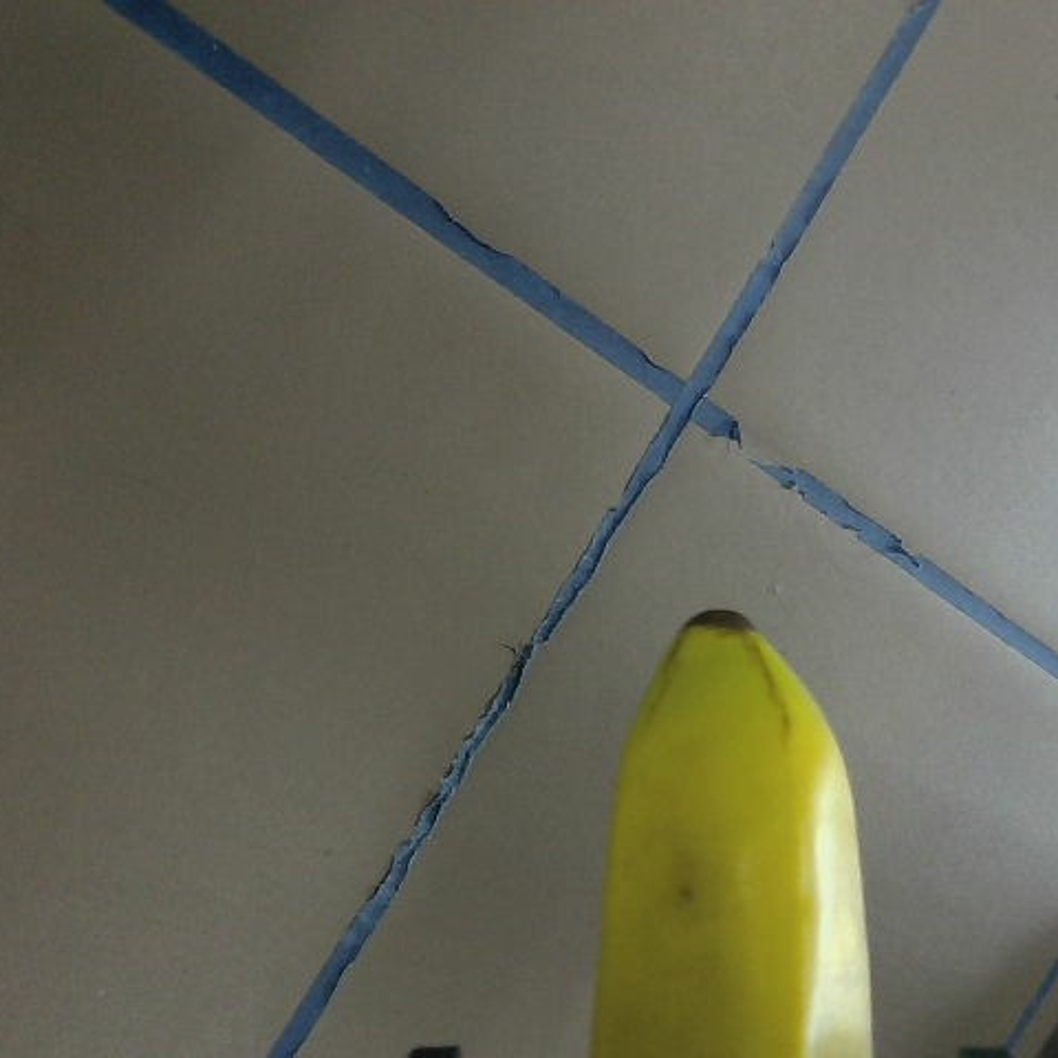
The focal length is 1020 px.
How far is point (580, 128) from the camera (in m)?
0.330
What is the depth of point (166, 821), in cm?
33.4
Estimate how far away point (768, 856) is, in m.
0.149
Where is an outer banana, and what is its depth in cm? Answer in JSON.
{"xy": [732, 902], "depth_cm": 14.7}
